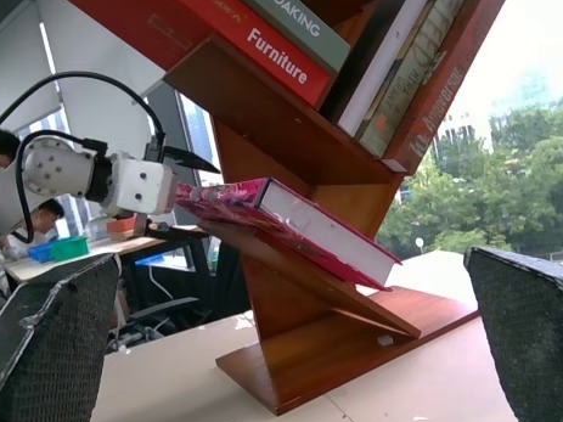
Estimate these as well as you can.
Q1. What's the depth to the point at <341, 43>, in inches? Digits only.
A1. 16.5

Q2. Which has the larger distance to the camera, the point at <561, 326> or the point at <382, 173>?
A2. point at <382, 173>

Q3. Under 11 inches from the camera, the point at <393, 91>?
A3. no

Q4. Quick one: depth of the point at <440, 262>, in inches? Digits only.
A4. 28.5

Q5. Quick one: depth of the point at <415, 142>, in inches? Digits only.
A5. 17.4

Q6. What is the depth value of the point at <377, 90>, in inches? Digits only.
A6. 17.9

